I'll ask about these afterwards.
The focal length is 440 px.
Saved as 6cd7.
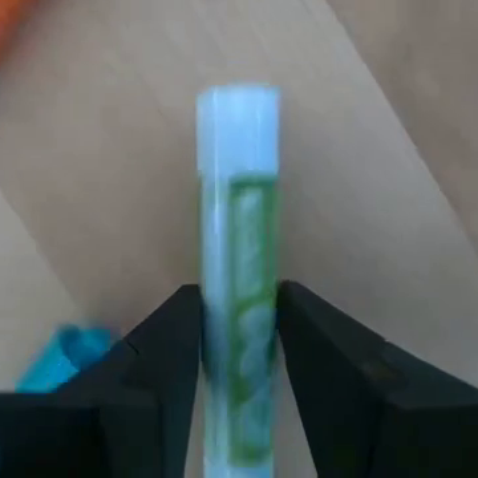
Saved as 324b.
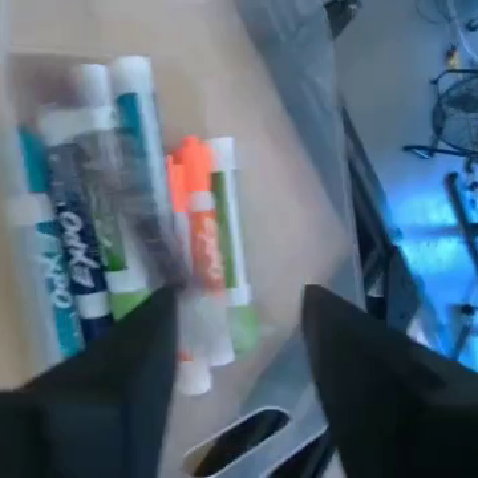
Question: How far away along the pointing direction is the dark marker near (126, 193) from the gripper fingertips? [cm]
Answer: 7.5 centimeters

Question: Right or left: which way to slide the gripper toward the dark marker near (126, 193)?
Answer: Left

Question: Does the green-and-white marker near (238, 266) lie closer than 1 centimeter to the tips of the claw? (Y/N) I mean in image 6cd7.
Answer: N

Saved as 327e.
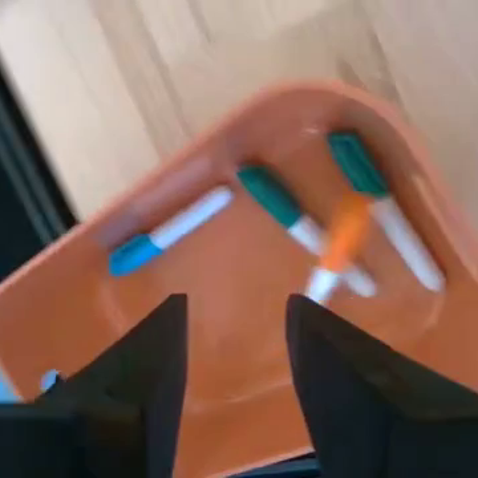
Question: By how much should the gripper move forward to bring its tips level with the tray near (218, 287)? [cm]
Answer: 12.4 centimeters

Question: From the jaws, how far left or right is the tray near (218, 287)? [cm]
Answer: Left: 0.2 centimeters

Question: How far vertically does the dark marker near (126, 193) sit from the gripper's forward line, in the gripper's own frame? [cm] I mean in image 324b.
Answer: Up: 1.1 centimeters

